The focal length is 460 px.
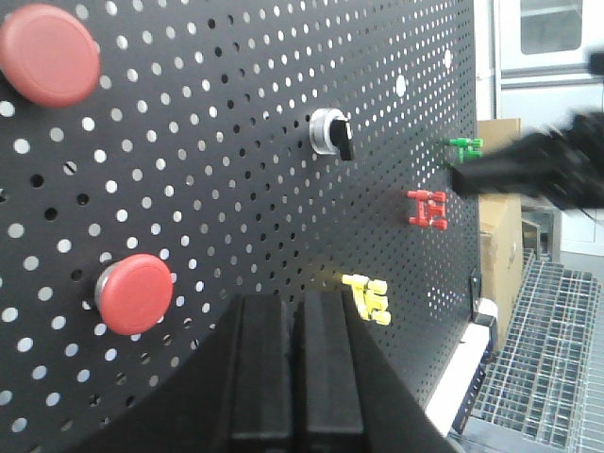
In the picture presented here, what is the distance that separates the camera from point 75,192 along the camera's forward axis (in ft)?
0.72

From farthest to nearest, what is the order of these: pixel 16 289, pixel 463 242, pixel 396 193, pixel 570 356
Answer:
pixel 570 356 → pixel 463 242 → pixel 396 193 → pixel 16 289

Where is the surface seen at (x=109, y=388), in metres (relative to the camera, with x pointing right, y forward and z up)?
(-0.094, 0.244, -0.094)

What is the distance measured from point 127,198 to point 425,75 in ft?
1.38

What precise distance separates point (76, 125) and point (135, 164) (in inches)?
1.40

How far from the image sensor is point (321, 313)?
0.10 meters

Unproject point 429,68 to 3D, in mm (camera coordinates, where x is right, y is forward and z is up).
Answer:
(166, 560, 166)

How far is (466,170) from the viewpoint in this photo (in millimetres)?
311

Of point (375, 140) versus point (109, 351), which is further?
point (375, 140)

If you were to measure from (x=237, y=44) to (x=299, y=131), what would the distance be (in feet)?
0.28

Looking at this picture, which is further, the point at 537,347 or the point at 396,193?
the point at 537,347

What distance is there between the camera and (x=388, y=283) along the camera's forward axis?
517mm

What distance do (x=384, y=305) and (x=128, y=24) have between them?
11.76 inches

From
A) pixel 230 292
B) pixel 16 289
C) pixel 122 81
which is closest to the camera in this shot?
pixel 16 289

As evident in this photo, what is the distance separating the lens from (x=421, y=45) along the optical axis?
20.92 inches

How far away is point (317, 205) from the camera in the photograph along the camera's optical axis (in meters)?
0.39

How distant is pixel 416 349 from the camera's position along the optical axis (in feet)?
1.99

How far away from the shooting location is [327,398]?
7.4 cm

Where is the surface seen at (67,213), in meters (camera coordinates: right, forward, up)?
(-0.104, 0.217, -0.003)

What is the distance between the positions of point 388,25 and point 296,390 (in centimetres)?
44.6

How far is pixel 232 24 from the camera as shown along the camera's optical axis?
0.29 meters

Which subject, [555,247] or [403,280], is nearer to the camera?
[403,280]

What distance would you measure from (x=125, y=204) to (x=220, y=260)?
0.08 m
